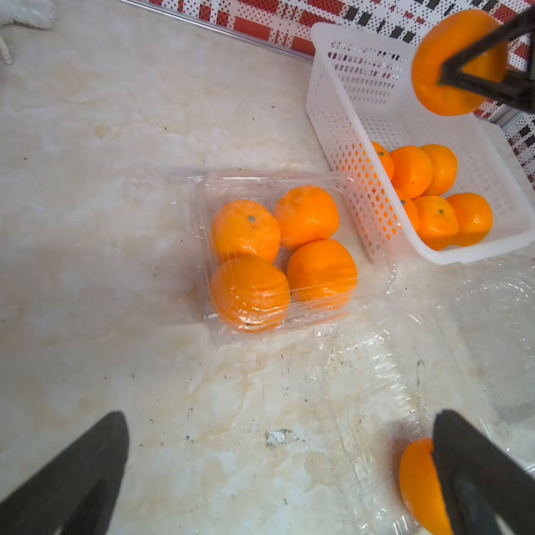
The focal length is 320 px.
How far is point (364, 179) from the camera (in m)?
0.379
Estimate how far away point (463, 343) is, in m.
0.425
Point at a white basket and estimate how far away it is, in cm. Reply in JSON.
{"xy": [376, 91], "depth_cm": 55.7}
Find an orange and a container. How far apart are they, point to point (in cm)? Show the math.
Orange: pixel (472, 210), depth ≈ 44.1 cm
Container: pixel (220, 188), depth ≈ 38.1 cm
Offset in the image plane ≈ 34.2 cm
Depth offset = 44.1 − 38.1 = 6.0 cm
Total distance = √(offset in the image plane² + depth offset²) = √(34.2² + 6.0²) = 34.7 cm
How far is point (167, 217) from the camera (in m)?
0.337
